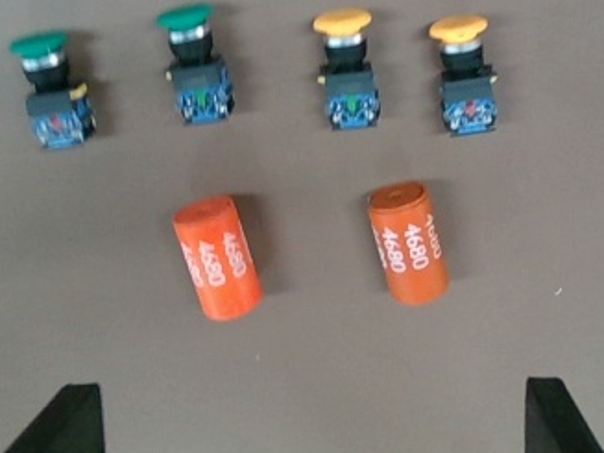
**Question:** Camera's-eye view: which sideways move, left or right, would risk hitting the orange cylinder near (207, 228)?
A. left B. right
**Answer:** A. left

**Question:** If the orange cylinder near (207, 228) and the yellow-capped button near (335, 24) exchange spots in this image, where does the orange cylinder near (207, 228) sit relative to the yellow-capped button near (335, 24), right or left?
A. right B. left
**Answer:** A. right

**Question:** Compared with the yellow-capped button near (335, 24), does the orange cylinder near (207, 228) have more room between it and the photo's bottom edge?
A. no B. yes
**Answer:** A. no

